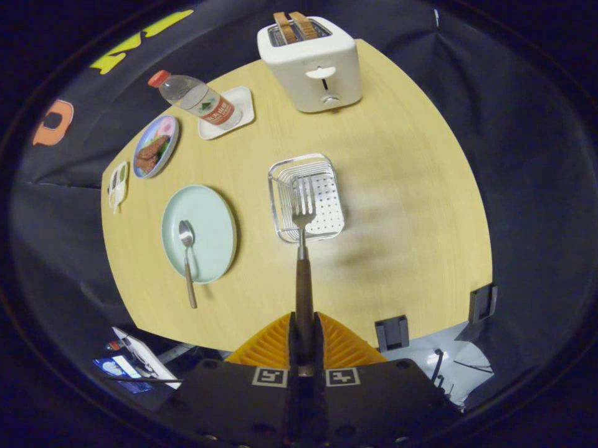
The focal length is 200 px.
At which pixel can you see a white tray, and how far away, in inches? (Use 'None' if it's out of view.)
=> [245, 104], 13.1 in
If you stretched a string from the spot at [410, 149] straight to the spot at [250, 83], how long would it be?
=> Best guess: 15.2 in.
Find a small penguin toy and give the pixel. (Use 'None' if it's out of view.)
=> None
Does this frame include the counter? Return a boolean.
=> true
